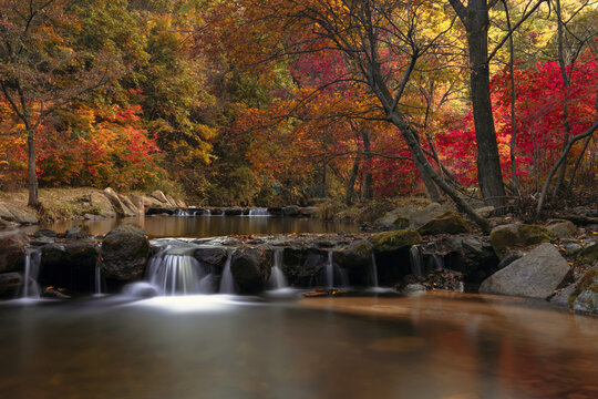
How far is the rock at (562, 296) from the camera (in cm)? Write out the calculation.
Edge pixels: (573, 284), (563, 307)
Actual size ~ 31.2 cm
Size in the image = sqrt((573 - 563)**2 + (307 - 284)**2) = 25 px
Focal length ~ 370 px
Distance = focal length * actual size / size in the image = 370 * 31.2 / 25 = 461.8 cm
